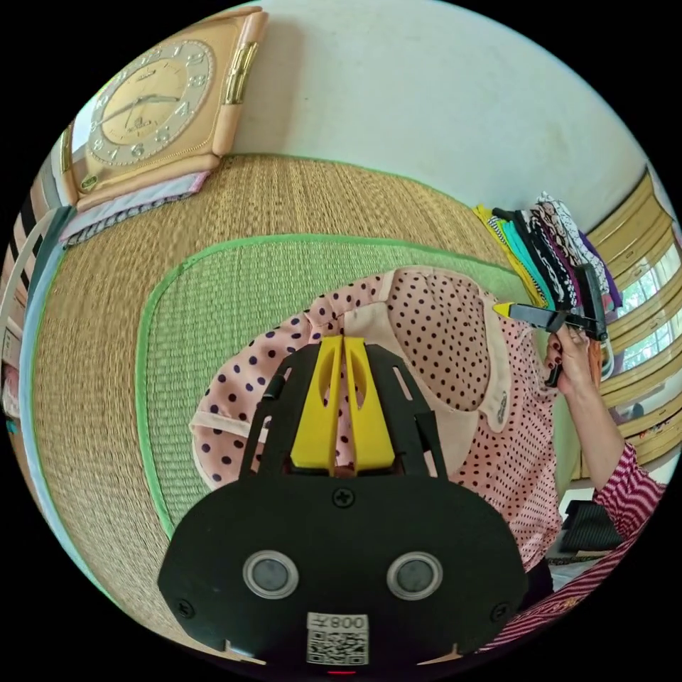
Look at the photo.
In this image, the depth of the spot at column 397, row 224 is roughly 32.4cm.
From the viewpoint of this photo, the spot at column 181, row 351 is 15.9cm away.
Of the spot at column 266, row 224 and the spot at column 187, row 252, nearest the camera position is the spot at column 187, row 252.
